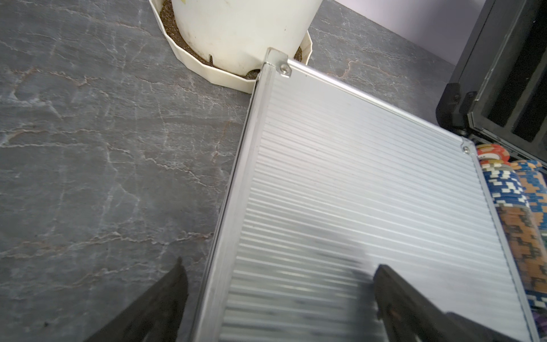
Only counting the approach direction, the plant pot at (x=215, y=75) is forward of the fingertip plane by 0.13 meters.
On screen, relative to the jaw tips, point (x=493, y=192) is higher.
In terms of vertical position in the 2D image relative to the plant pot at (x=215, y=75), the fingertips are further down.
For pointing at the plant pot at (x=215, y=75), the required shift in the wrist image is up.
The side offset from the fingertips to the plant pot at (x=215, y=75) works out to 0.05 meters to the left.
